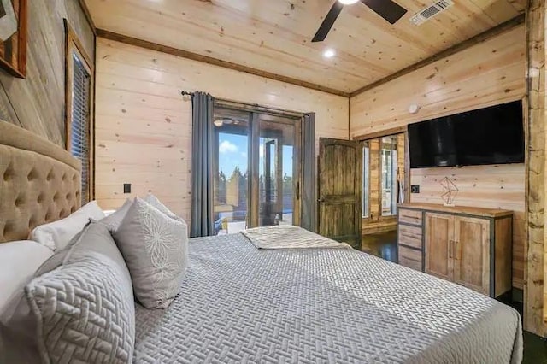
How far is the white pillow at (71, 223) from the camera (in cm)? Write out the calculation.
Opposite edges: (29, 239), (99, 206)
Real size: about 36.4 cm
Apparent size = sqrt((99 - 29)^2 + (239 - 206)^2) = 77 px
Focal length: about 250 px
Depth = focal length * real size / apparent size = 250 * 36.4 / 77 = 118.2 cm
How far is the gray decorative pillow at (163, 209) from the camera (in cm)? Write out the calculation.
Opposite edges: (147, 193), (185, 224)
Real size: about 33.4 cm
Apparent size = sqrt((185 - 147)^2 + (224 - 193)^2) = 49 px
Depth = focal length * real size / apparent size = 250 * 33.4 / 49 = 170.4 cm
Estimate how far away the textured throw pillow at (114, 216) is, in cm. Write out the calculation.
Opposite edges: (102, 222), (133, 198)
Real size: about 20.6 cm
Apparent size = sqrt((133 - 102)^2 + (222 - 198)^2) = 39 px
Depth = focal length * real size / apparent size = 250 * 20.6 / 39 = 132.1 cm
